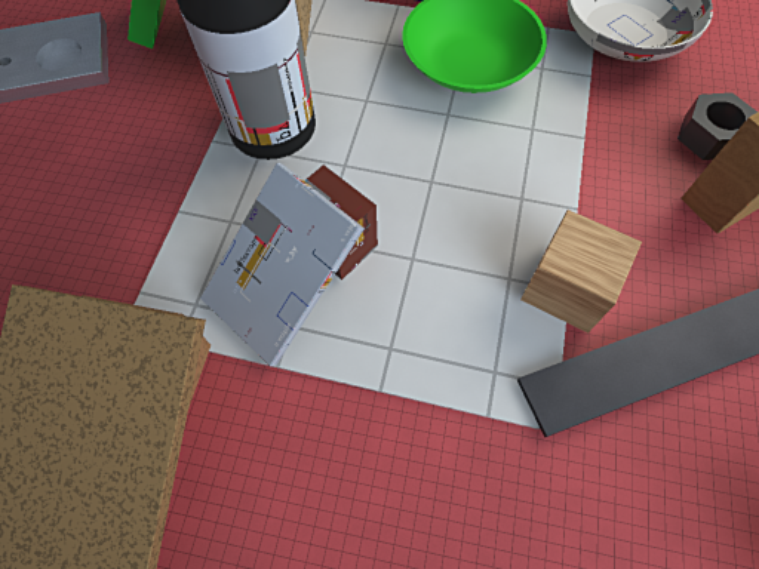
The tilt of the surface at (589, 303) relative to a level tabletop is 90 degrees.
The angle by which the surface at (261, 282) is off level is 36 degrees.
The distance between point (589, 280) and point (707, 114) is 0.187 metres.
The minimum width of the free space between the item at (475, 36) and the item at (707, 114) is 0.104 metres.
